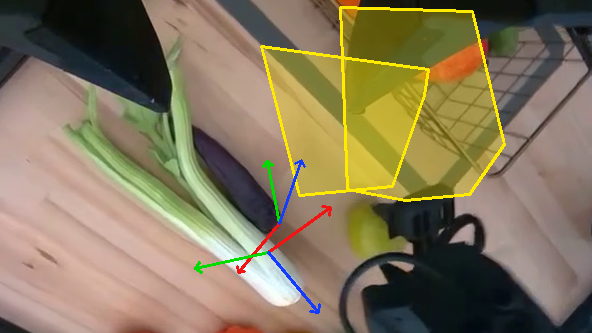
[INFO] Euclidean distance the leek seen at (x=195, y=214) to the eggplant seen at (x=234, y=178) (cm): 5.6
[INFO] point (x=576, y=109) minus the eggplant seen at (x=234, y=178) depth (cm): 14.6
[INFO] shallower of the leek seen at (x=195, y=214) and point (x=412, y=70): point (x=412, y=70)
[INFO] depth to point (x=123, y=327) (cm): 40.9
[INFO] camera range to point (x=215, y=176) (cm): 37.8
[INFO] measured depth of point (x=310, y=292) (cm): 46.9
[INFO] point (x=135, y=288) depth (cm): 40.1
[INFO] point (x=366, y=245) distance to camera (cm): 42.7
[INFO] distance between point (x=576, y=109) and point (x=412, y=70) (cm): 59.2
